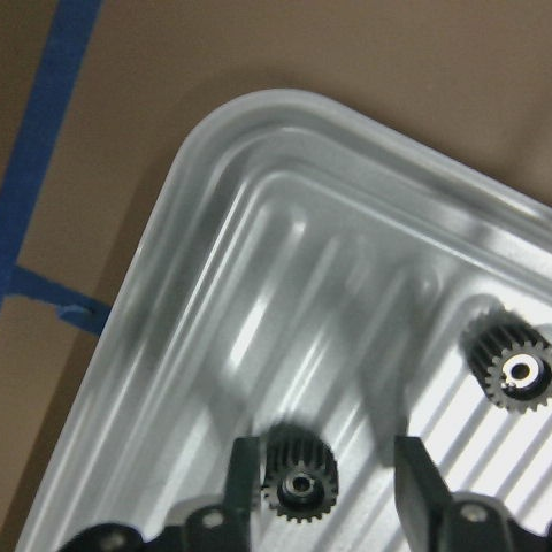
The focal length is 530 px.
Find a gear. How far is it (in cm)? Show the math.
Position in the image: (301, 476)
Opposite edges: (266, 472), (337, 480)
Apparent span = √((337 − 266)² + (480 − 472)²) = 71 px
Real span ≈ 2.0 cm
Distance from the camera = focal length × real span / apparent span = 530 × 2.0 / 71 = 14.9 cm
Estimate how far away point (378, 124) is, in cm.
12.8
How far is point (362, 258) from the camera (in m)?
0.14
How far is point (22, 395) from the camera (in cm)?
15.8
